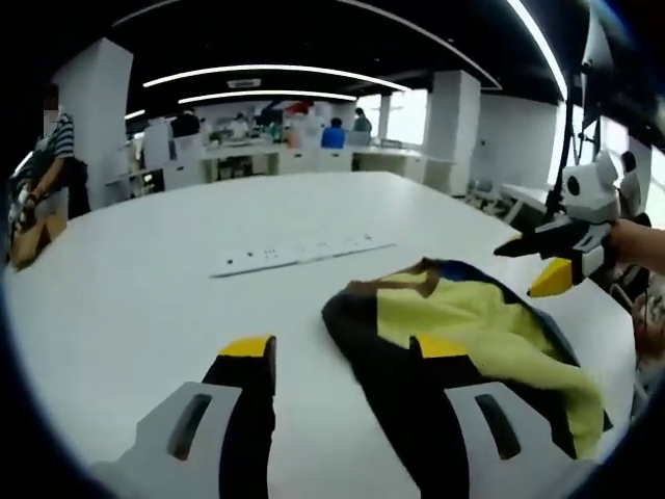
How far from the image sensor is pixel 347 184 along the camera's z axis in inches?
29.04

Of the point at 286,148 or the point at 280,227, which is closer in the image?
the point at 280,227

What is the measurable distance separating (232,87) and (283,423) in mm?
6700

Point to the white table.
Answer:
[135, 281]

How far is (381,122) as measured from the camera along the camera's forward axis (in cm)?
536.2

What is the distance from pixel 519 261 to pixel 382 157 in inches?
115.65

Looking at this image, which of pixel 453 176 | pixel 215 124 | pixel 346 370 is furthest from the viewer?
pixel 215 124

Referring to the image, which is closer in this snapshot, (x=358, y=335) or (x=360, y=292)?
(x=358, y=335)

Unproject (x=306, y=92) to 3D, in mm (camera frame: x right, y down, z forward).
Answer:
(-1028, -4427, 5230)

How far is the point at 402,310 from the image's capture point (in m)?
0.203

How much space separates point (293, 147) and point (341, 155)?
1.695ft

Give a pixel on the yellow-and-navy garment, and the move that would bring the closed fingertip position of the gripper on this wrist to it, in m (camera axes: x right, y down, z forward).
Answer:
(468, 327), offset (0.117, 0.024, 0.041)

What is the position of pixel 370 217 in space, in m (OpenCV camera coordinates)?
(0.064, -0.060, 0.484)

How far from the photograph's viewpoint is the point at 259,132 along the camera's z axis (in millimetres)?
5009

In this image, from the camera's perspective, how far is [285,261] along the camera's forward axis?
30.8cm

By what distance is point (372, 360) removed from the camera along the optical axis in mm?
159

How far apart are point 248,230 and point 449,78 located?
463.0cm

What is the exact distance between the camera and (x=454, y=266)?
0.296 metres

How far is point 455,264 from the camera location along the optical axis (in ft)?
0.976
